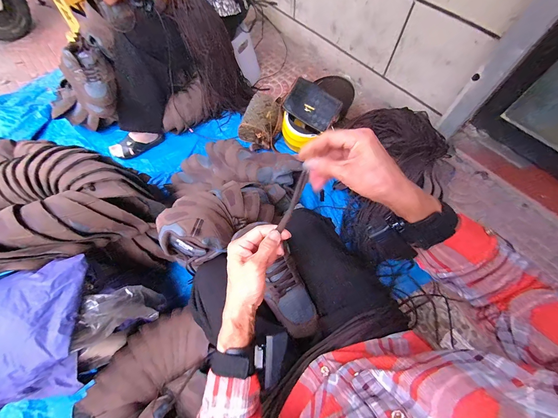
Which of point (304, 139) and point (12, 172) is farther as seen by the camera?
point (304, 139)

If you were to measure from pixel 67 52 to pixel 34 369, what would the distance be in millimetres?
952

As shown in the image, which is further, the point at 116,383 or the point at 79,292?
the point at 116,383

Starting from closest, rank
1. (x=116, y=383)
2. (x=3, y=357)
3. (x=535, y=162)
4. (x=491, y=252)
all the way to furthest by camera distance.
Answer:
(x=491, y=252) < (x=3, y=357) < (x=116, y=383) < (x=535, y=162)

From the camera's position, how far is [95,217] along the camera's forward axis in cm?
60.1

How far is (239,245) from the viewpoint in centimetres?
30.8

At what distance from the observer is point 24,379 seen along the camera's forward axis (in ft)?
1.536

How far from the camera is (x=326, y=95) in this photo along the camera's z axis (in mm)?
974

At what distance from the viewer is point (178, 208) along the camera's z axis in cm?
47.8

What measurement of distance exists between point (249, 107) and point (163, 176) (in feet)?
1.633

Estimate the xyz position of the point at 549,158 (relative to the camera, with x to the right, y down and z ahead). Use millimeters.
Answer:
(1151, -213, 1026)

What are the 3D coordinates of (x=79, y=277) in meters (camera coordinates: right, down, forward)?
(-0.464, 0.160, 0.560)

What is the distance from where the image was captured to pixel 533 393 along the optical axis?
0.166 m

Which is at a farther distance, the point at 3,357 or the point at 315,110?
the point at 315,110

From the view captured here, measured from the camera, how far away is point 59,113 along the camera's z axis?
1113 mm

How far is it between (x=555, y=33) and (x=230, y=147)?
3.535ft

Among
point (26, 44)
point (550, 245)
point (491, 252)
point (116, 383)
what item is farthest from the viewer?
point (26, 44)

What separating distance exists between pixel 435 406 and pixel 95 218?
0.726 m

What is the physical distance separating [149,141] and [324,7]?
1085 millimetres

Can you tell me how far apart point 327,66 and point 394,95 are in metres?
0.450

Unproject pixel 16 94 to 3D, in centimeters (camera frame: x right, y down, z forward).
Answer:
(-145.4, -63.6, 133.7)

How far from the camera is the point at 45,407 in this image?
0.686 metres

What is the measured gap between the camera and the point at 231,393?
267 millimetres
